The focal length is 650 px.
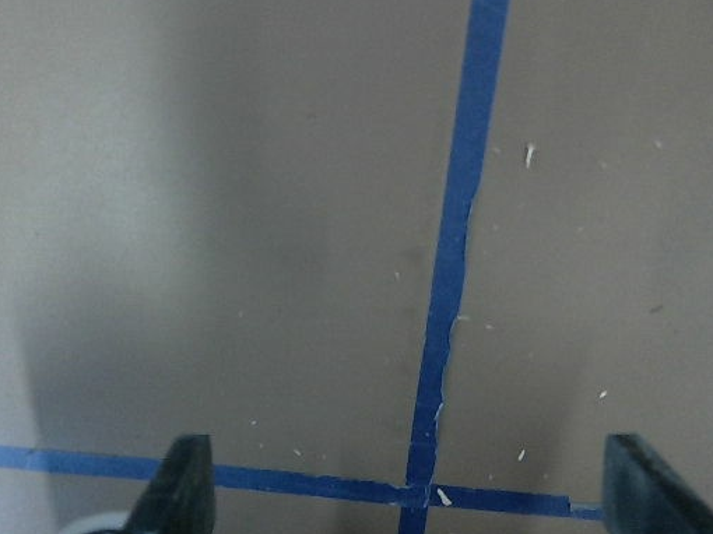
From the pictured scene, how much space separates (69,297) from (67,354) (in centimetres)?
2.2

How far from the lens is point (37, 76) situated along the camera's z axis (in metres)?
0.190

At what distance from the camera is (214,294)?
0.692 feet

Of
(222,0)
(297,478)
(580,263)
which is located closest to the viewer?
(222,0)

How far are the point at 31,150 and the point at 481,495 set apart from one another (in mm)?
188

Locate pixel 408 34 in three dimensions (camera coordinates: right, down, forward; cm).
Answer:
(1.4, -6.3, 18.0)

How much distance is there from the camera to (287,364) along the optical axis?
21.8 cm

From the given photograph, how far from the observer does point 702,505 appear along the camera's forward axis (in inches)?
4.24

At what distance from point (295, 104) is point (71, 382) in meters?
0.124

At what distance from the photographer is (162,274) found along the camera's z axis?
0.687 feet

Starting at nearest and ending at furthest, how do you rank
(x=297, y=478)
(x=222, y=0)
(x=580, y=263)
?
(x=222, y=0), (x=580, y=263), (x=297, y=478)

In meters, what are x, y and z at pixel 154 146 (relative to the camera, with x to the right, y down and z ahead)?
(-0.060, -0.036, 0.195)

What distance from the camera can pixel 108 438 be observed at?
0.233 m

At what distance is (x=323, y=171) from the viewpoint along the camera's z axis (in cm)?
19.5

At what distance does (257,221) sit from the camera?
0.201m

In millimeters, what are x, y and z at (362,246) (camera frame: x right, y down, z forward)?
(2, -6, 202)

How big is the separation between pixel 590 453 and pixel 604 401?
2.1 centimetres

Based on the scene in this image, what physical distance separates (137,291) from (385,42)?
0.359 ft

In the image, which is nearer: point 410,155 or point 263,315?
point 410,155

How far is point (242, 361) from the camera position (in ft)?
0.719

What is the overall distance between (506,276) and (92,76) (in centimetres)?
13.6

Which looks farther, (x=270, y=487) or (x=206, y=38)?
(x=270, y=487)

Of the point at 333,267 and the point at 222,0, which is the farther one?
the point at 333,267
